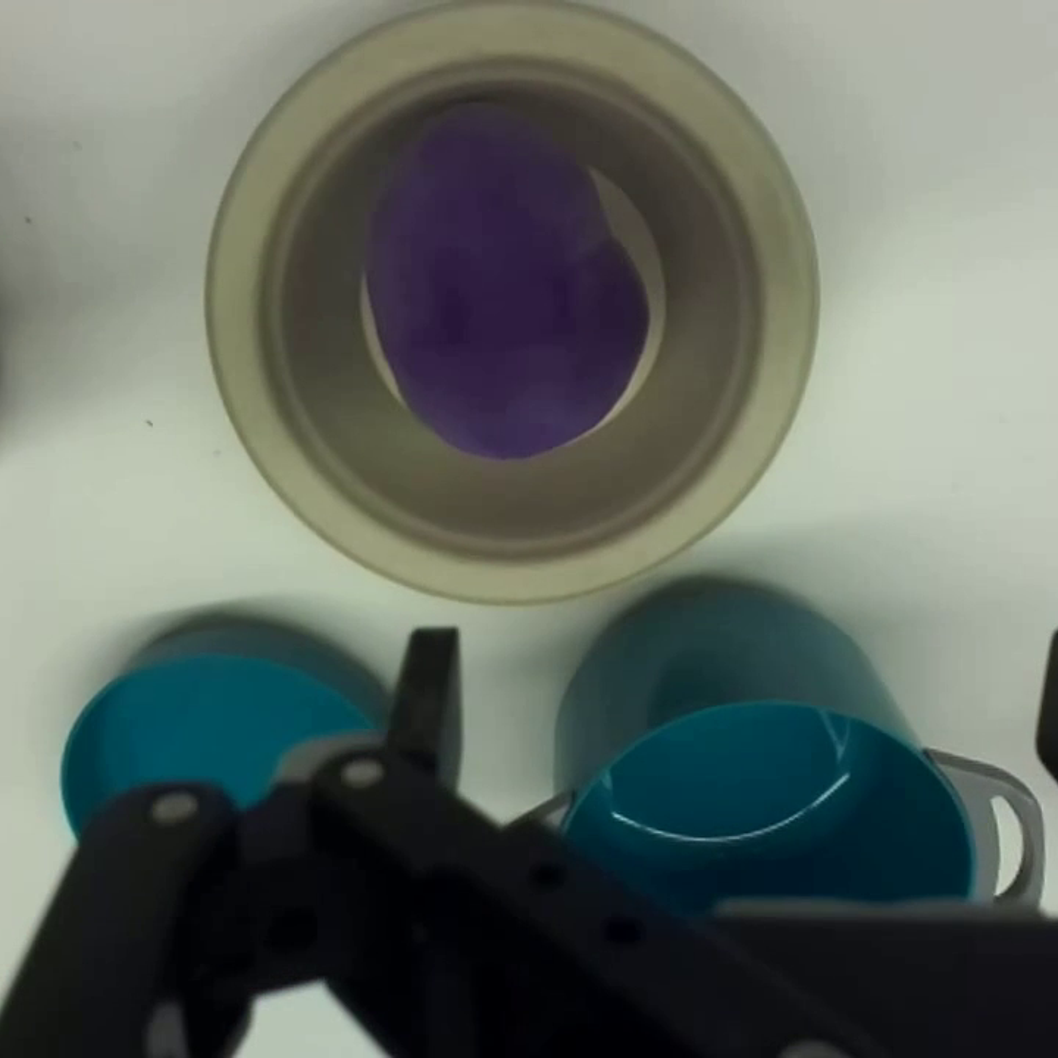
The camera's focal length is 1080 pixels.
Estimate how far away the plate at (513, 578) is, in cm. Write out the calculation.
True size ≈ 14.5 cm
Edges: (206, 302), (819, 302)
Size in the image = 819 − 206 = 613 px
Depth = focal length × true size / size in the image = 1080 × 14.5 / 613 = 25.5 cm
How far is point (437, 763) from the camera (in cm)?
12.4
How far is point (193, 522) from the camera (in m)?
0.335
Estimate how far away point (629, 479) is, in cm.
28.1
